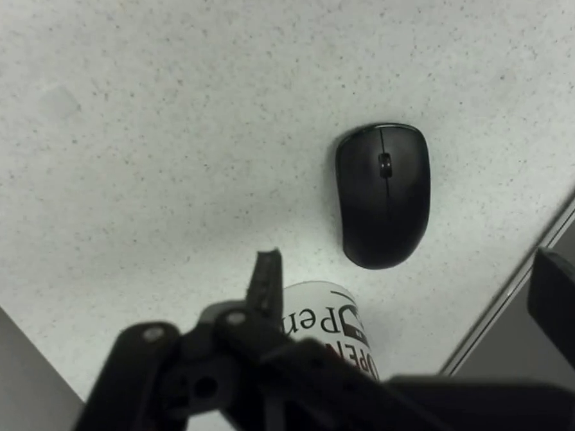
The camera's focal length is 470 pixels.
The camera is separated from point (97,315) by 36.9cm.
The distance between the lens and point (286,215) is 33.3cm.
From the camera's viewpoint, the closer of point (453,194) and point (425,312) is point (453,194).
Measured from the camera, the farther of point (489,278) and point (340,335) is point (489,278).
The direct distance between point (489,278) and point (340,335) works out to 15.4cm.
The range from the camera to point (353,221) is 32.0cm.
The distance of point (353,221) from point (97,315) is about 20.8cm.
